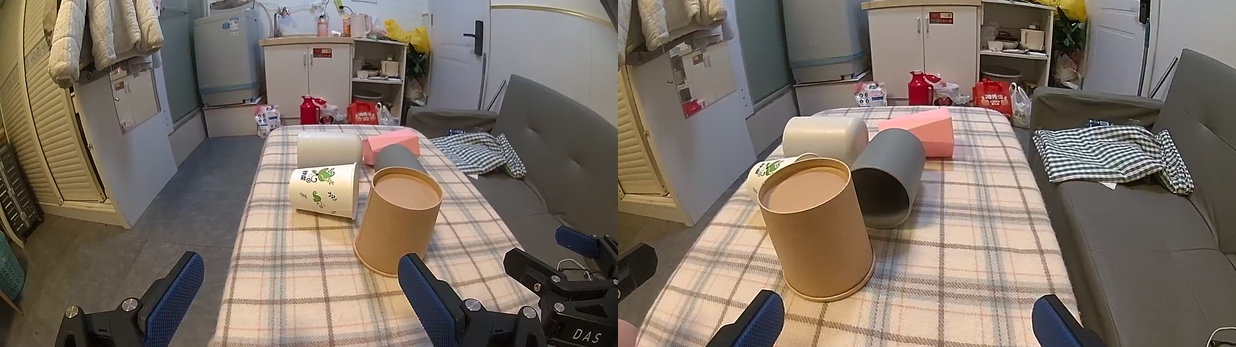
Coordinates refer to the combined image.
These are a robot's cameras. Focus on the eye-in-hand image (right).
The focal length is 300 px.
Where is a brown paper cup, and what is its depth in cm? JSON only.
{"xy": [817, 227], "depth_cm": 19.5}
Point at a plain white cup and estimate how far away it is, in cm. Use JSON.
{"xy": [826, 134], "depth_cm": 35.6}
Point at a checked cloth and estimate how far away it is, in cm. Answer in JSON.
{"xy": [1112, 153], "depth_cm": 73.8}
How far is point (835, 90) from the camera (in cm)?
189.4
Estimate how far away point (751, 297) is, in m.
0.231
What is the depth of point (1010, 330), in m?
0.201
